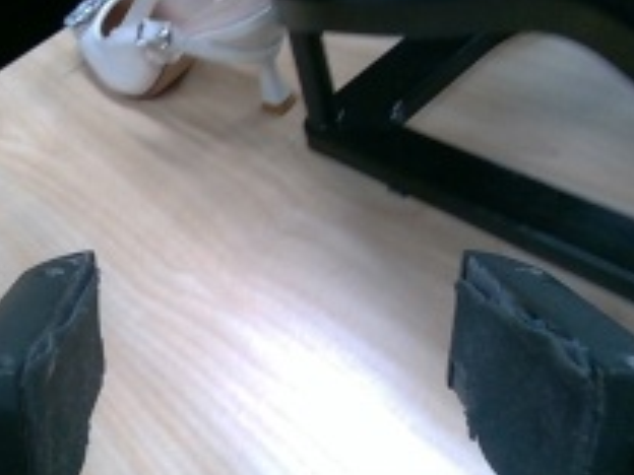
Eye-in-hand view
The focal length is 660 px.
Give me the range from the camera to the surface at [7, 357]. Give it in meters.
0.067 m.
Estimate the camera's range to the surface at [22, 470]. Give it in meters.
0.067 m.
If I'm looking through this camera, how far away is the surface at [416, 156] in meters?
0.319 m.
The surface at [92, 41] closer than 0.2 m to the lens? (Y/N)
N.
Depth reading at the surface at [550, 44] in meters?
0.373 m.
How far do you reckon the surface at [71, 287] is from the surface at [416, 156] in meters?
0.249 m.
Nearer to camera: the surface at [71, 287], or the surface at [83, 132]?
The surface at [71, 287].
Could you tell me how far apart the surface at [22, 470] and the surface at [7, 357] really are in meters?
0.012 m.
